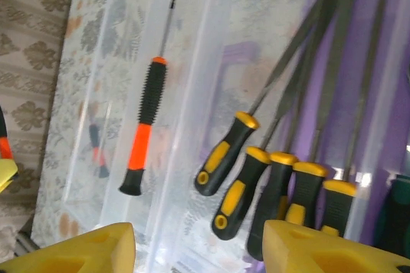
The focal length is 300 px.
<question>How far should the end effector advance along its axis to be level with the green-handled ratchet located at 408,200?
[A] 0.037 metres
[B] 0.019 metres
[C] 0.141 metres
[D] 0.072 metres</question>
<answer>D</answer>
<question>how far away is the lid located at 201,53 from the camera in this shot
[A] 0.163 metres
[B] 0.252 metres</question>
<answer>A</answer>
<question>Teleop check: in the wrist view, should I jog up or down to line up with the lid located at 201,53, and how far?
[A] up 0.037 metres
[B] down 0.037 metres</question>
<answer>A</answer>
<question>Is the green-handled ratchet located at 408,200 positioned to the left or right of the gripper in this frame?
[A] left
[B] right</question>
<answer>B</answer>
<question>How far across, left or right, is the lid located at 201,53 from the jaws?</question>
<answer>Right 0.003 metres</answer>
